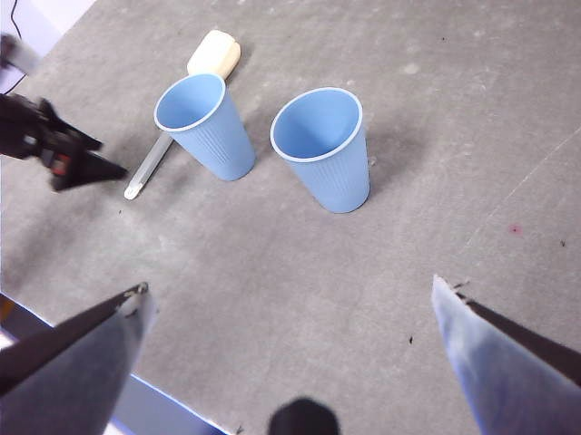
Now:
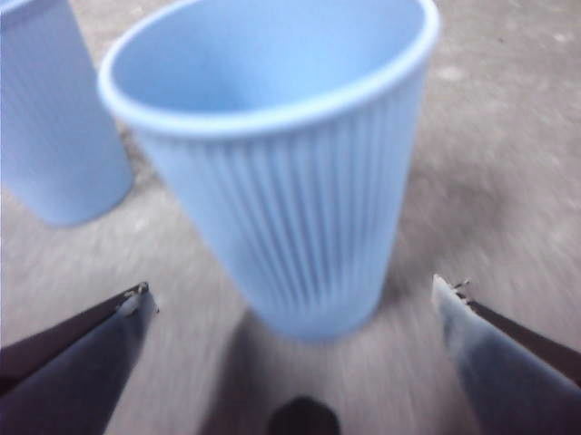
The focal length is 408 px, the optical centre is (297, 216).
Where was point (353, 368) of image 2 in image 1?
[359, 219]
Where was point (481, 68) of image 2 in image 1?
[428, 63]
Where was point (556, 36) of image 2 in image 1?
[475, 32]
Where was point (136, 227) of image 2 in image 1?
[264, 177]
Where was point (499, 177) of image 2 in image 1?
[424, 133]
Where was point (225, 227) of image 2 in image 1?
[310, 177]
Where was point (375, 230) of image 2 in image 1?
[356, 172]
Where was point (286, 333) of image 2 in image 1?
[334, 211]
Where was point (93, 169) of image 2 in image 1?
[243, 155]
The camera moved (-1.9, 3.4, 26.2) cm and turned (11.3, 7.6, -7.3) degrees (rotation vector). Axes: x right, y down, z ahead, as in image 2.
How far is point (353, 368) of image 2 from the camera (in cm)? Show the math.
Match in image 1: (359, 219)
Lens distortion: small
Corrected for the turn = (359, 219) rotated by (-11.3, -7.6, 7.3) degrees = (299, 305)
Disparity in y = 305 - 368 = -63 px
Pixels from centre = 305 - 216 = 89 px
Depth = (focal length * move down - pixels from centre * move ahead) / disparity = (408 * 3.4 - 89 * 26.2) / (-63) = (1387.2 - 2331.8) / (-63) = -944.6 / (-63) = 15.0 cm
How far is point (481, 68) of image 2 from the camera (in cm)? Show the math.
Match in image 1: (428, 63)
Lens distortion: small
Corrected for the turn = (428, 63) rotated by (-11.3, -7.6, 7.3) degrees = (378, 166)
Disparity in x = 378 - 481 = -103 px
Pixels from centre = 378 - 297 = 81 px
Depth = (focal length * move right - pixels from centre * move ahead) / disparity = (408 * (-1.9) - 81 * 26.2) / (-103) = (-775.2 - 2122.2) / (-103) = -2897.4 / (-103) = 28.1 cm
